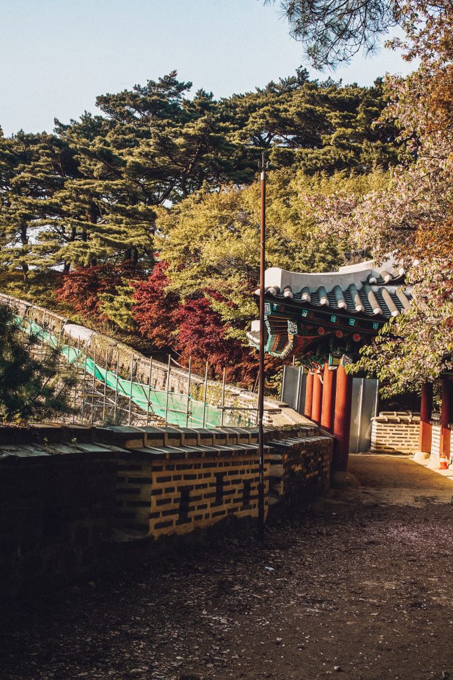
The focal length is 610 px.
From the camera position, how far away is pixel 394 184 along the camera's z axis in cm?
894

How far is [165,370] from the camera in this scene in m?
24.9

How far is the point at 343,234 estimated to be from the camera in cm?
1014

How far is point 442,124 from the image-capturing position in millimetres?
7723

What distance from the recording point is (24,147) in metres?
38.8

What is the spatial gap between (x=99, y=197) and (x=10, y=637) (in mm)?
35261

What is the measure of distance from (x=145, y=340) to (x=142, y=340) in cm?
20

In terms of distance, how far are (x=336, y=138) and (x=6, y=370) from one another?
29.0m

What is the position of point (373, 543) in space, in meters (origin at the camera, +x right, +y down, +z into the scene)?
(1.74, 2.42, 7.25)

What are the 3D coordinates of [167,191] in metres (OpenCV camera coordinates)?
(-3.45, -8.67, 35.66)

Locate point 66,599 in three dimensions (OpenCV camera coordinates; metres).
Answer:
(-1.04, 1.70, 3.98)

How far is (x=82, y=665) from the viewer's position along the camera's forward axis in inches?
128

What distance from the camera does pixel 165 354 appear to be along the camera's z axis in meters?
30.5

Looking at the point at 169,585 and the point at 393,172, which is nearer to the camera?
the point at 169,585

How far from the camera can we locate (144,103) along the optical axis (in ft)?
137

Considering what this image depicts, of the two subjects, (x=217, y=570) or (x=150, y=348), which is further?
(x=150, y=348)

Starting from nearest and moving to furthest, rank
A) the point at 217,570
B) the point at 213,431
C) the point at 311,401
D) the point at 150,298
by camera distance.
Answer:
1. the point at 217,570
2. the point at 213,431
3. the point at 311,401
4. the point at 150,298

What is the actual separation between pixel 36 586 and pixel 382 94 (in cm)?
3336

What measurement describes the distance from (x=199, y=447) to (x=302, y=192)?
21.0 meters

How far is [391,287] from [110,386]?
40.4 ft

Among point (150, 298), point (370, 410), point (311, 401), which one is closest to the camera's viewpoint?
point (311, 401)

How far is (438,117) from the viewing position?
7.84m

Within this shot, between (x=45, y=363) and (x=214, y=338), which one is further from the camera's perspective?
(x=214, y=338)
